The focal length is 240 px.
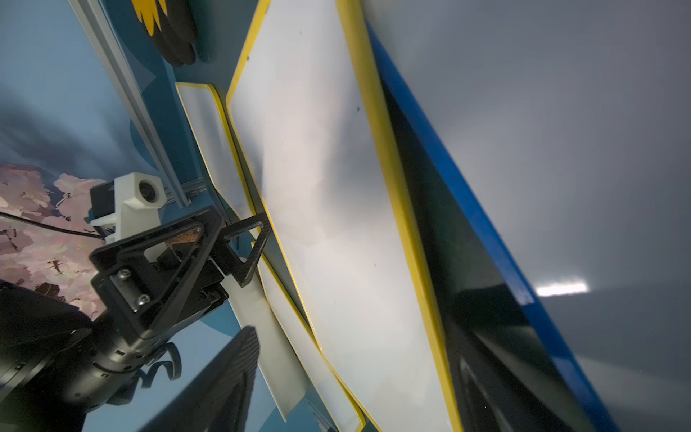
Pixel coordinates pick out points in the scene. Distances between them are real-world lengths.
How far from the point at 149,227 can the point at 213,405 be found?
217 millimetres

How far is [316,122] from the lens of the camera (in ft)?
0.386

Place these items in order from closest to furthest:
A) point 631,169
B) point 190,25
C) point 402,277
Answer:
point 631,169 → point 402,277 → point 190,25

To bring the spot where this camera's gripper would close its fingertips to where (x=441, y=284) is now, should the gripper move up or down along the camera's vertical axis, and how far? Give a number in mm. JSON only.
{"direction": "up", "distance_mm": 20}

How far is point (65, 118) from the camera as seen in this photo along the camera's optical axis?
47.6 cm

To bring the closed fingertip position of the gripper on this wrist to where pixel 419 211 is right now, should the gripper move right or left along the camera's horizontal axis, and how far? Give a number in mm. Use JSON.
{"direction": "right", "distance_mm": 29}

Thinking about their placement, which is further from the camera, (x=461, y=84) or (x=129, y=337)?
(x=129, y=337)

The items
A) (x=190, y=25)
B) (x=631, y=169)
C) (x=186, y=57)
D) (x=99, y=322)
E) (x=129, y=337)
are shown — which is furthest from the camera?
(x=186, y=57)

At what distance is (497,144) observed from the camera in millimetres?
64

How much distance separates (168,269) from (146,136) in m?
0.516

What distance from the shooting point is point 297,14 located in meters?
0.099

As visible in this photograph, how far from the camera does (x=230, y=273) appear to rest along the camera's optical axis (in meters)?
0.259

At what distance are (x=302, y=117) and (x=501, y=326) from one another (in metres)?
0.119

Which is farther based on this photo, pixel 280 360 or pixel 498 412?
pixel 280 360

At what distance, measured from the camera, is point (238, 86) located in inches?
7.55

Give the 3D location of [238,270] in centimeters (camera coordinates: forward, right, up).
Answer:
(26.1, -11.5, -6.6)

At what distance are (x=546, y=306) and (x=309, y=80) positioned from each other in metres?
0.116

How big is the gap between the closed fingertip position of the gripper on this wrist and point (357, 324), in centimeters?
8.4

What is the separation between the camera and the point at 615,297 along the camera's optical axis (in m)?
0.057

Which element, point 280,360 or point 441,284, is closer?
point 441,284

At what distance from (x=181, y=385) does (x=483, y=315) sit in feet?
2.842

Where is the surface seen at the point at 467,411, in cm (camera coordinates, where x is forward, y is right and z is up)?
(8.2, 4.1, -6.5)

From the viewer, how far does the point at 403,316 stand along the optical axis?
0.127 metres

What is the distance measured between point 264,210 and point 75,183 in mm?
349

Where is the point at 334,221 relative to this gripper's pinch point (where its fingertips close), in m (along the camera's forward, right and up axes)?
(0.048, -0.007, 0.042)

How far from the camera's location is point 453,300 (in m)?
0.098

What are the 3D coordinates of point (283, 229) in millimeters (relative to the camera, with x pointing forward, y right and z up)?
(237, -60, -22)
